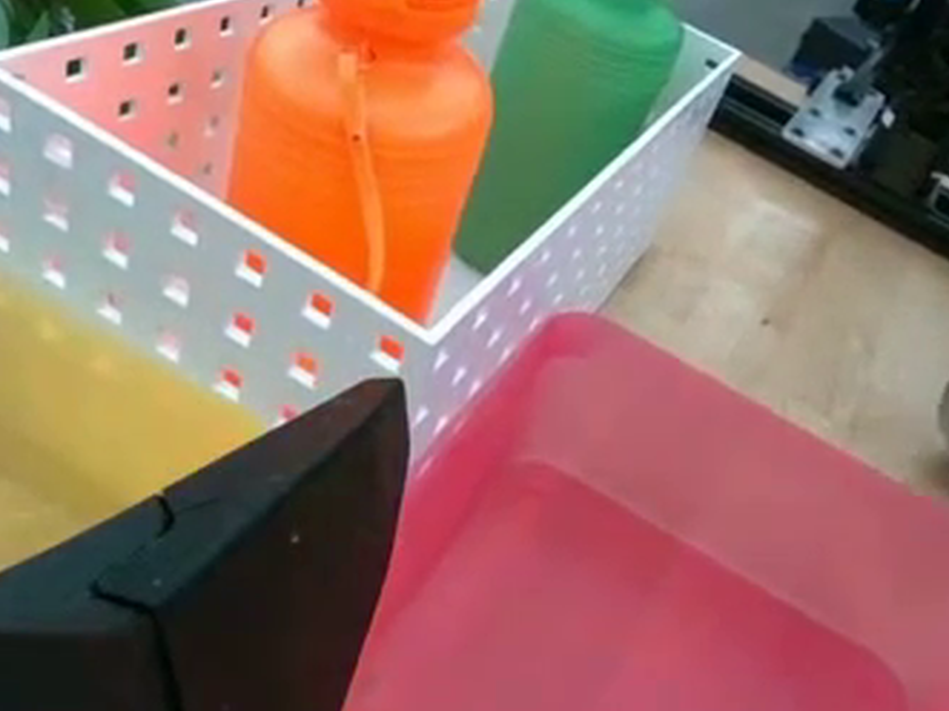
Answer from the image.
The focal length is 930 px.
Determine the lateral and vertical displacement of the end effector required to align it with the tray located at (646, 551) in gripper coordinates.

0.8 cm right, 16.4 cm down

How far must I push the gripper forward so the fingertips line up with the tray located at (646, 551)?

18.0 cm

